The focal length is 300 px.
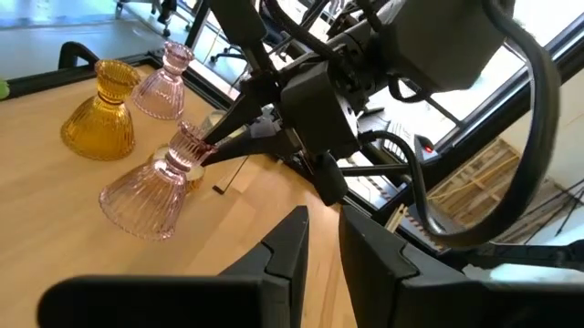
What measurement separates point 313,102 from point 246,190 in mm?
469

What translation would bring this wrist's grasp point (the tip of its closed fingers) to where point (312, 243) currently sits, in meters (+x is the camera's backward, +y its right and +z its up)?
(-0.519, 0.028, -0.144)

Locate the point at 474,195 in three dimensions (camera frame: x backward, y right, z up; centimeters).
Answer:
(-345.7, 212.4, -33.6)

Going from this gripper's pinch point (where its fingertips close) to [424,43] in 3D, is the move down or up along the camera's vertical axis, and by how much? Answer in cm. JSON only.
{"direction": "up", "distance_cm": 8.5}

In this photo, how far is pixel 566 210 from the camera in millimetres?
3166

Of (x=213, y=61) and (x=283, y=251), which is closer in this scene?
(x=283, y=251)

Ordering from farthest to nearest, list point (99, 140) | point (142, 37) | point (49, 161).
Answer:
point (142, 37) → point (99, 140) → point (49, 161)

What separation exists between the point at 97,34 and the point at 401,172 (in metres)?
2.462

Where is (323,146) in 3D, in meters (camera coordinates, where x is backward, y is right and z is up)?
(-0.191, 0.019, 0.013)

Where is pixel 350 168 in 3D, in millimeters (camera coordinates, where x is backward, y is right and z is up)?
(-743, 141, -3)

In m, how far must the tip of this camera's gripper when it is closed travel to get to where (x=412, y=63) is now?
0.111

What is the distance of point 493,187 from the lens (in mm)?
3359

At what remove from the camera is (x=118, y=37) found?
90.04 inches

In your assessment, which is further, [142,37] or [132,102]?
[142,37]

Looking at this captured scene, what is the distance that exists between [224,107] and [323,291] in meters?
0.509

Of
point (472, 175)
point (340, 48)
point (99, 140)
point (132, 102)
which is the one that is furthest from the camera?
point (472, 175)

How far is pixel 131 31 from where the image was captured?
245.7cm

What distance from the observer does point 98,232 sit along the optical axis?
25.8 cm

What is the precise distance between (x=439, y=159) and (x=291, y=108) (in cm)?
60.2

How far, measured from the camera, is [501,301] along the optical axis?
0.114ft

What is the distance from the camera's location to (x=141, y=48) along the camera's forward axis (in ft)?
7.763

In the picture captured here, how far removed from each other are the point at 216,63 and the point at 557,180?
12.221ft

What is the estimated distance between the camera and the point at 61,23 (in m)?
2.023

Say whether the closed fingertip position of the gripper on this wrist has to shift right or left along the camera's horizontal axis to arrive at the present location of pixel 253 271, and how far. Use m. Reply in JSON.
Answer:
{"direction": "left", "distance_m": 0.019}

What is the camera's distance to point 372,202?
2.809ft

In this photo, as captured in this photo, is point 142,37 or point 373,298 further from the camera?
point 142,37

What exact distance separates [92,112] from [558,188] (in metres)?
4.180
